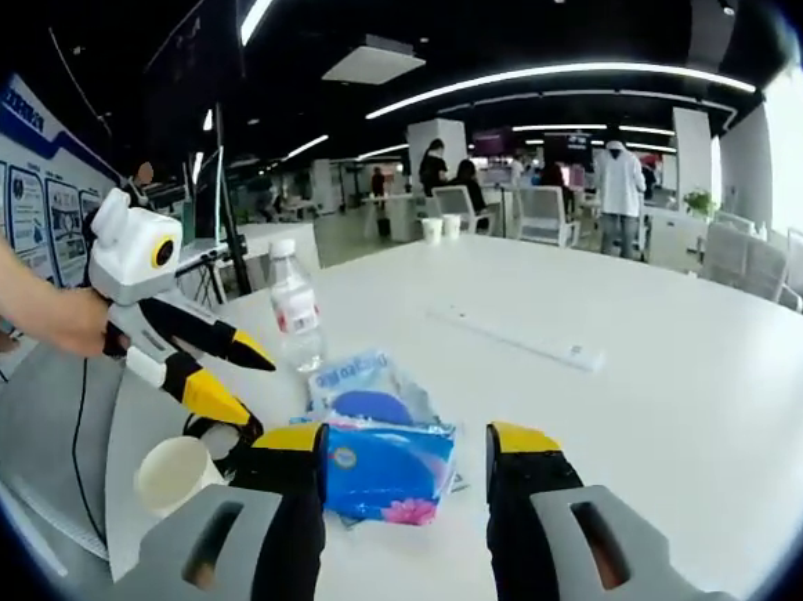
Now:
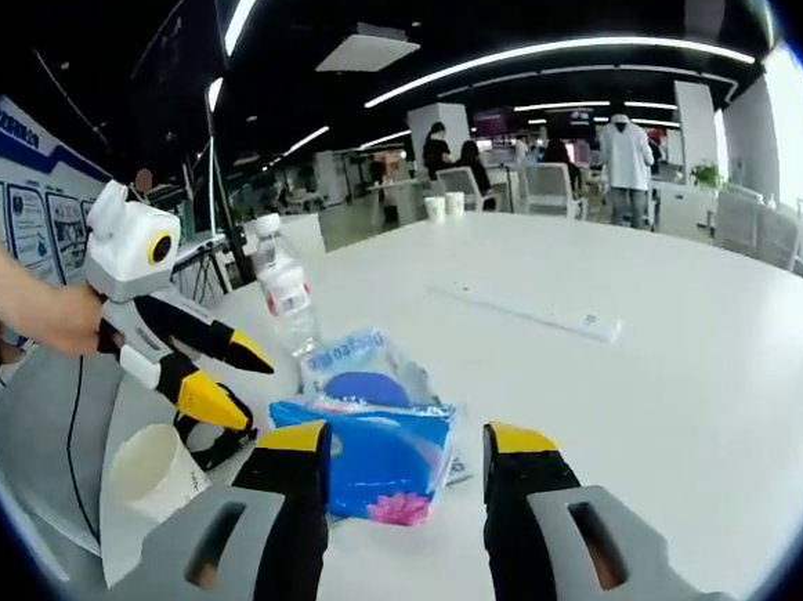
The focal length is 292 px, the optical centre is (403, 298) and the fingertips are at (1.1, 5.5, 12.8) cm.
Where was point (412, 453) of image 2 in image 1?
[419, 465]
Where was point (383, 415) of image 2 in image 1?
[391, 431]
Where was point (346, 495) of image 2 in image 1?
[362, 500]
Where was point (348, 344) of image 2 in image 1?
[355, 365]
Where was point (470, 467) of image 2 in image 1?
[467, 478]
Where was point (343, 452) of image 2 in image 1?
[357, 463]
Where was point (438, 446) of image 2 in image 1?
[443, 459]
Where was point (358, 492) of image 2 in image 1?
[372, 498]
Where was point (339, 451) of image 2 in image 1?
[353, 462]
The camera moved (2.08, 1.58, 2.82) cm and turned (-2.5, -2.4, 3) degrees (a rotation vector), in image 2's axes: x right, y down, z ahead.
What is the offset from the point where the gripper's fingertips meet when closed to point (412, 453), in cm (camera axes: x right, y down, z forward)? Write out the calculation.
In image 1: (419, 465)
Lens distortion: too large to triangulate
Estimated depth ≈ 15.9 cm
Right of the camera ≈ 0.5 cm
Down from the camera ≈ 9.4 cm
Offset = (right, down, depth) - fingertips = (0.5, 9.4, 15.9) - (1.1, 5.5, 12.8) = (-0.6, 3.9, 3.1) cm
Would closing now pinch that exact spot? no
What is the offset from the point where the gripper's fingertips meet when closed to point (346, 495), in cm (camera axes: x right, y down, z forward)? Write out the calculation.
In image 1: (362, 500)
Lens distortion: too large to triangulate
Estimated depth ≈ 14.8 cm
Right of the camera ≈ -3.6 cm
Down from the camera ≈ 12.2 cm
Offset = (right, down, depth) - fingertips = (-3.6, 12.2, 14.8) - (1.1, 5.5, 12.8) = (-4.7, 6.7, 2.0) cm
Would closing now pinch that exact spot? no
